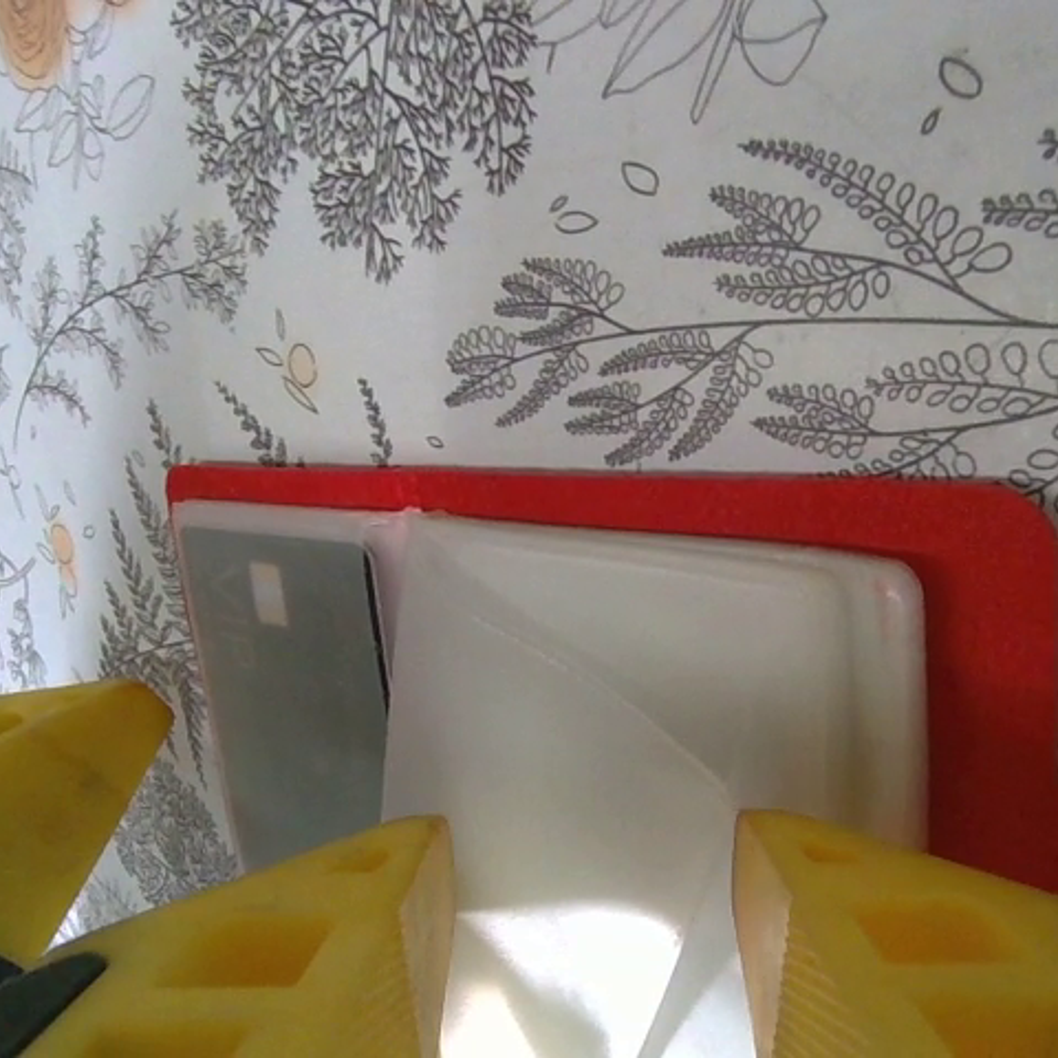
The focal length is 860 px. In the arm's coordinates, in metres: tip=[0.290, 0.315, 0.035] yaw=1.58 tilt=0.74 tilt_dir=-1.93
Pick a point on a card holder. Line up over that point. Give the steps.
Card holder: pixel (988, 638)
Spot straight below the gripper: (666, 806)
Offset right in the picture ≈ 0.033 m
Offset up in the picture ≈ 0.027 m
Picture right, in the arm's axes = (cos(yaw), sin(yaw)) = (cos(1.58), sin(1.58)) = (-0.009, 1.000)
Picture up, in the arm's axes = (-sin(yaw), cos(yaw)) = (-1.000, -0.009)
Move = offset right · picture right + offset up · picture up = 0.033 · (-0.009, 1.000) + 0.027 · (-1.000, -0.009) = (-0.027, 0.033) m
New position = tip + move = (0.290, 0.315) + (-0.027, 0.033) = (0.263, 0.348) m
Length of the move = √((-0.027)² + 0.033²) = 0.043 m
Lined up before moving (within 0.02 m)? 0.043 ≥ 0.02, so no
